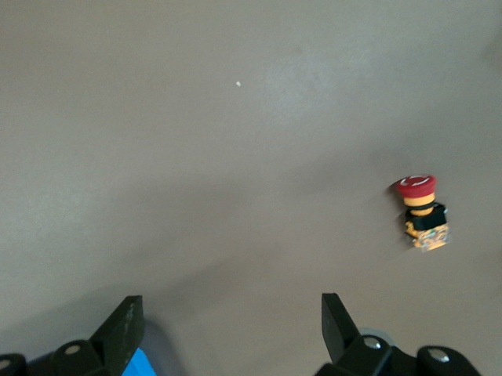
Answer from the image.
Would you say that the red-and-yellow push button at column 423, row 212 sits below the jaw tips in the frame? no
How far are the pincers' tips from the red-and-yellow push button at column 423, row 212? 0.25 metres
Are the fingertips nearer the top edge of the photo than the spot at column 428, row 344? yes
